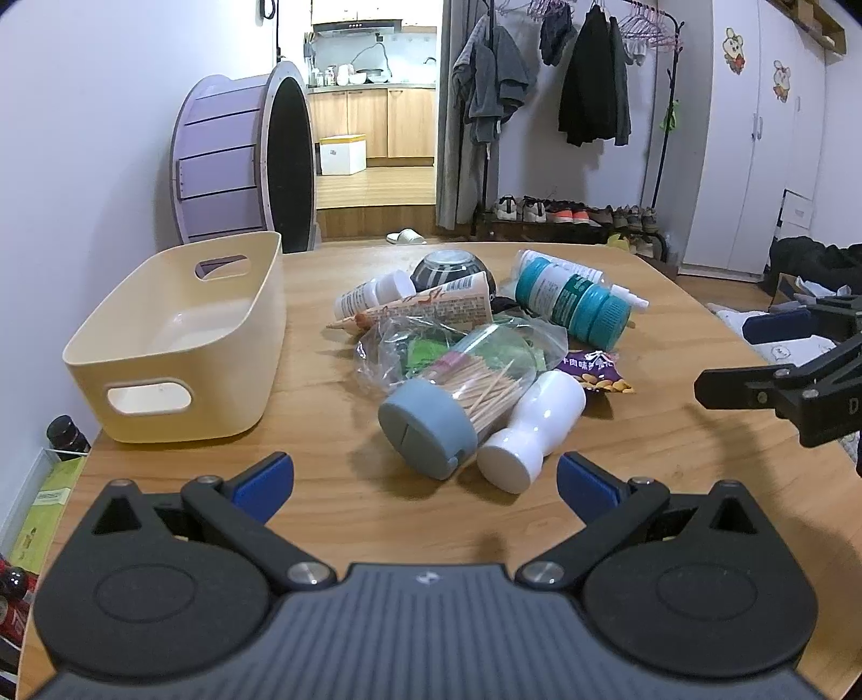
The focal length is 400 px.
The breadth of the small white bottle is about 1.2 inches.
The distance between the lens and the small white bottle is 7.6 inches.
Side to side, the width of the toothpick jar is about 1.7 inches.
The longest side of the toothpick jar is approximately 3.7 inches.
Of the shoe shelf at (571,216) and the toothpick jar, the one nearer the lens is the toothpick jar.
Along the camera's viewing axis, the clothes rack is 55.3 inches out.
